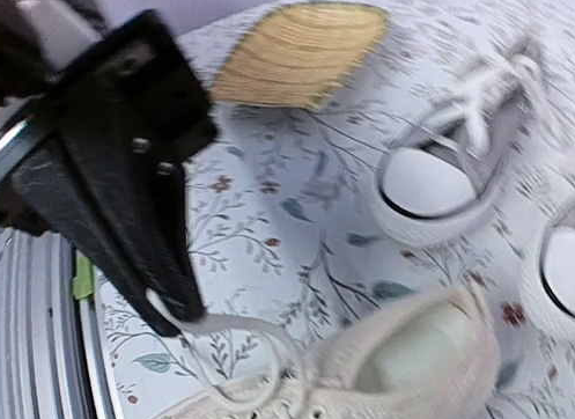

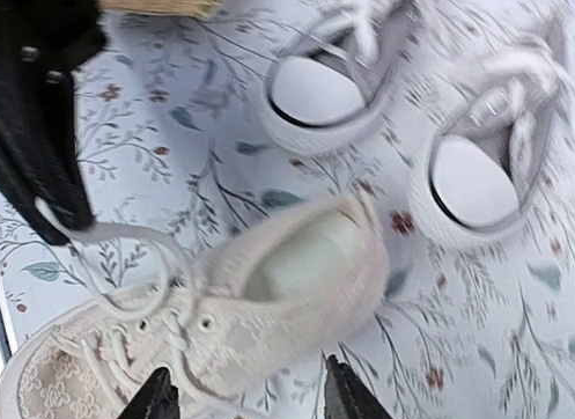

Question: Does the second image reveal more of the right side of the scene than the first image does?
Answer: yes

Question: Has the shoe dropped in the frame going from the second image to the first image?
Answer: yes

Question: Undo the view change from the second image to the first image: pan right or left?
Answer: right

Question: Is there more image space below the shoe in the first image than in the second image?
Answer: no

